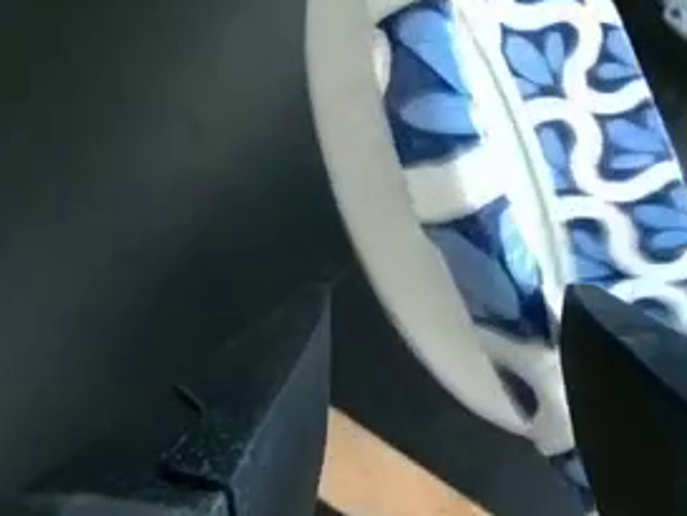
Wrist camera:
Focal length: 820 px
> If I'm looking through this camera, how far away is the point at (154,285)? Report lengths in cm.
38.1 cm.
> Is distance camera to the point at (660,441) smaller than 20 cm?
Yes.
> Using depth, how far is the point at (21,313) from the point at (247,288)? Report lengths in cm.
10.0 cm.
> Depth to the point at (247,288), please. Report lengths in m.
0.398 m.
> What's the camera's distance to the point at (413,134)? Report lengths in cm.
12.1 cm.
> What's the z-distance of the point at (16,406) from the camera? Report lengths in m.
0.343 m.
